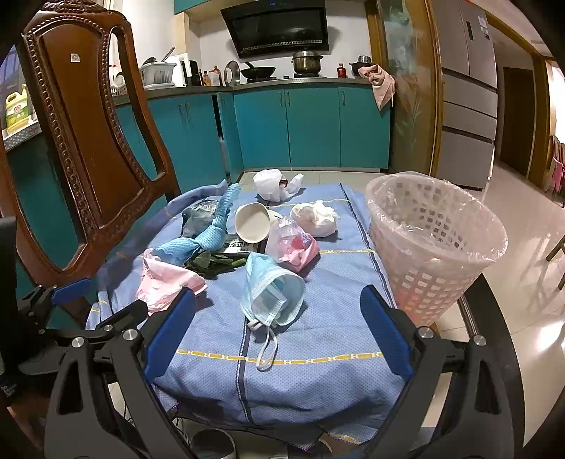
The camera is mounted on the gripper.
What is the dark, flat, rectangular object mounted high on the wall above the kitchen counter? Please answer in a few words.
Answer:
A flat-screen television
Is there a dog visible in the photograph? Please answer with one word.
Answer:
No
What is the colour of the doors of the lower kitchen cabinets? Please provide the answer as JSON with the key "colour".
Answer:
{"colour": "teal"}
Determine whether the lined white basket @ (434,244) is located at a distance greater than 0.086 metres from the camera.
Answer:
Yes.
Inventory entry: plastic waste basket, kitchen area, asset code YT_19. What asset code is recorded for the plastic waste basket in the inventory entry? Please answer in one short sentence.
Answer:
The recorded asset code is YT_19.
Along the viewing direction, how far away is the blue face mask @ (272,293)? [metres] Roughly is fine. Leave out the unit.
Answer:
0.19
